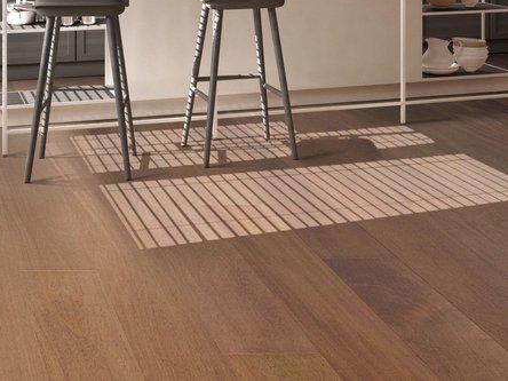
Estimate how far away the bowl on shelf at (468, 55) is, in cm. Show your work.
Edge pixels: (453, 54), (488, 54)
Real size ≈ 19.4 cm
Apparent size = 488 - 453 = 35 px
Focal length ≈ 1080 px
Depth = focal length * real size / apparent size = 1080 * 19.4 / 35 = 598.6 cm
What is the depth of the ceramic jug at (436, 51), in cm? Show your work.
Edge pixels: (421, 59), (454, 60)
Real size ≈ 17.6 cm
Apparent size = sqrt((454 - 421)^2 + (60 - 59)^2) = 33 px
Depth = focal length * real size / apparent size = 1080 * 17.6 / 33 = 576.0 cm
